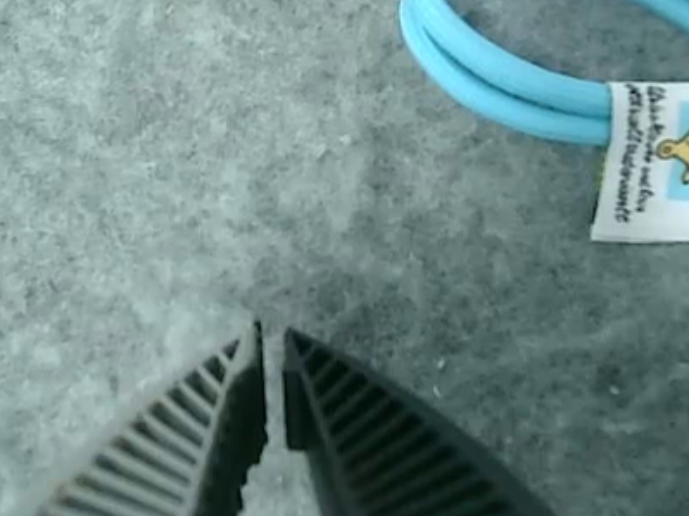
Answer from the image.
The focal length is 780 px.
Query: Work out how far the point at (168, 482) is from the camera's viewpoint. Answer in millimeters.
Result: 94 millimeters.
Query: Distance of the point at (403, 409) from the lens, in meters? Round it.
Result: 0.11 meters.
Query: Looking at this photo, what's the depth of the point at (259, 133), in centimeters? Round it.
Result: 16 centimeters.
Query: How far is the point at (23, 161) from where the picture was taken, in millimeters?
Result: 172 millimeters.
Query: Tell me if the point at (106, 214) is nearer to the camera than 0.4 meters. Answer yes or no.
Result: Yes.
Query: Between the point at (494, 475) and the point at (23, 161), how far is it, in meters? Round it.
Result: 0.13 meters.
